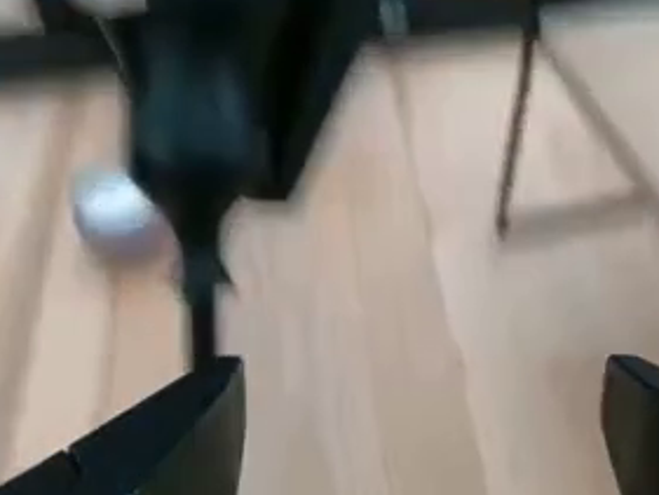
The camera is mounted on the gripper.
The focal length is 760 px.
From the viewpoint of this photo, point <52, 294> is 456 mm away.
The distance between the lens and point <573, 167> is 503 mm.
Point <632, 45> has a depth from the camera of 341 mm.
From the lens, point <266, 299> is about 443 mm away.
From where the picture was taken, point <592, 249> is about 453 mm away.
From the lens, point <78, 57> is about 601 mm away.
